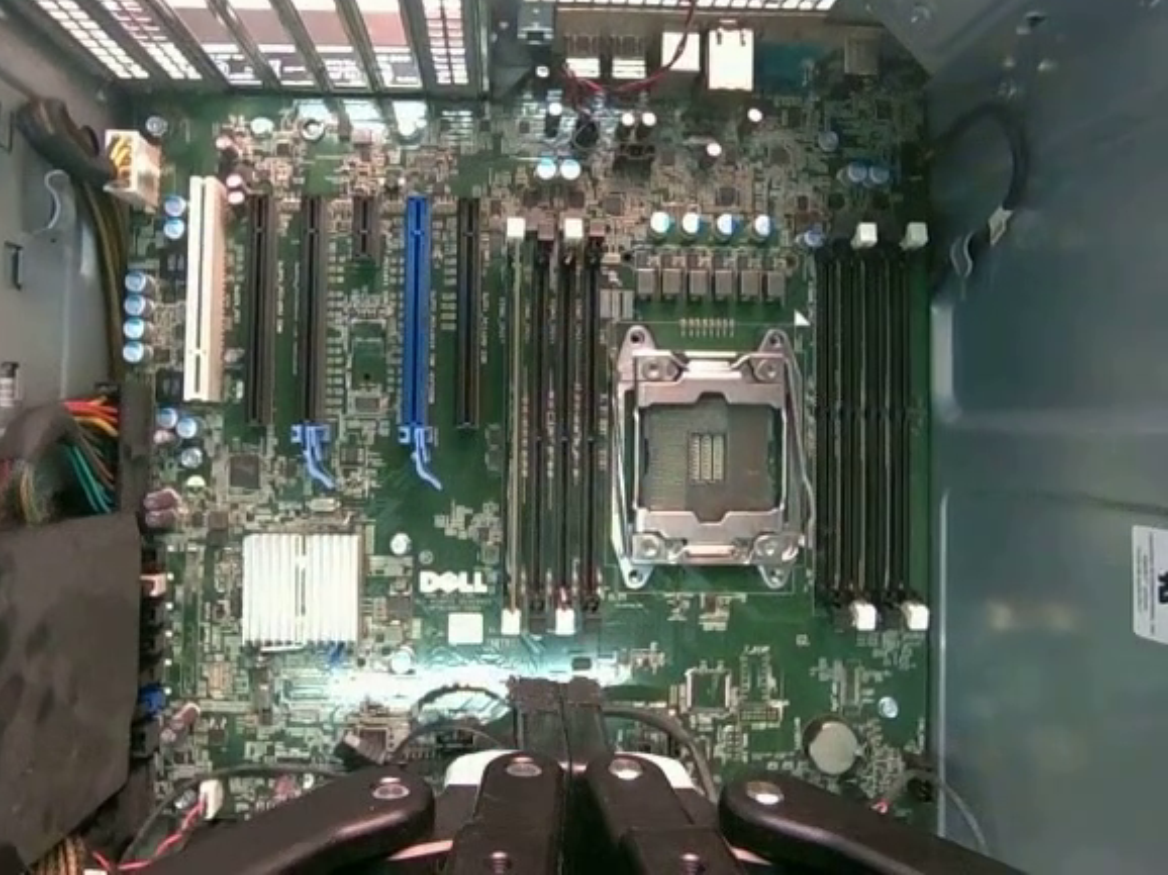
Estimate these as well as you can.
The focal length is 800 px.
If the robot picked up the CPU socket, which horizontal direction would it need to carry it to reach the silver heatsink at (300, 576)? left
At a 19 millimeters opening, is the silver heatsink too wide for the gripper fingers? yes
